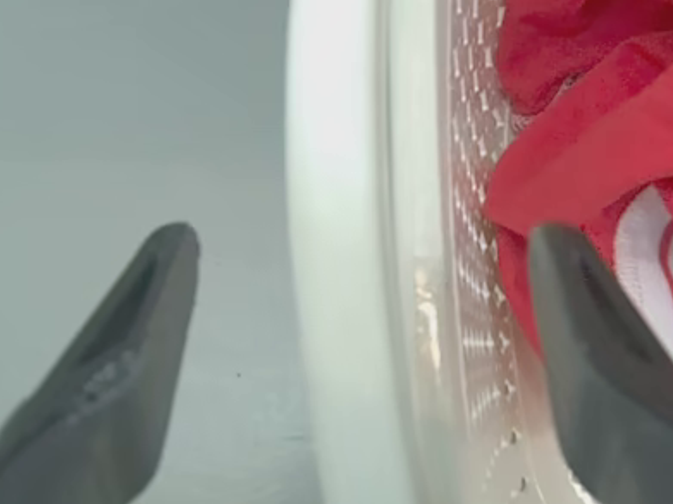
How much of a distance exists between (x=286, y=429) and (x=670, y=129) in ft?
0.48

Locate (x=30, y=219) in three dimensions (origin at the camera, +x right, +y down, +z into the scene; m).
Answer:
(-0.099, -0.011, 0.275)

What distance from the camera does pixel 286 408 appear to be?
25.7 centimetres

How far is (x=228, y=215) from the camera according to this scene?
0.877ft

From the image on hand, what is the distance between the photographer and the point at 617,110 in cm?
16.8

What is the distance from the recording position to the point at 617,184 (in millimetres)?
172

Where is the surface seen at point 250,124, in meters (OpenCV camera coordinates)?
(-0.027, -0.041, 0.269)

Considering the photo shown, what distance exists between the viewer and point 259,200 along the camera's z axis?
267 millimetres

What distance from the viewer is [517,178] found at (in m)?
0.19

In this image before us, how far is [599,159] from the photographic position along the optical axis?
0.17 metres

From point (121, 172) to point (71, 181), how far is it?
0.67 inches

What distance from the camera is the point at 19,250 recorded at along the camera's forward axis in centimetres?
27.5

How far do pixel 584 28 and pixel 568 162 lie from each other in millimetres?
43

